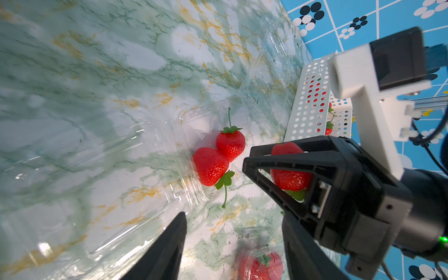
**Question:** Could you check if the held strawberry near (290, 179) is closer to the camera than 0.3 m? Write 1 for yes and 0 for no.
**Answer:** 1

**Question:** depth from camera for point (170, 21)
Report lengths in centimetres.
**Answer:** ~17.9 cm

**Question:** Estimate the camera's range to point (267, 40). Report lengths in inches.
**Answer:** ~12.5 in

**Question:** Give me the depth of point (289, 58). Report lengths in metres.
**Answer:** ~0.383 m

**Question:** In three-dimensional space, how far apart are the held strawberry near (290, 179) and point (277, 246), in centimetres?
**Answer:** ~25.6 cm

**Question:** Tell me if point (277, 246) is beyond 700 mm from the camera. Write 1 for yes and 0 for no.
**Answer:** 0

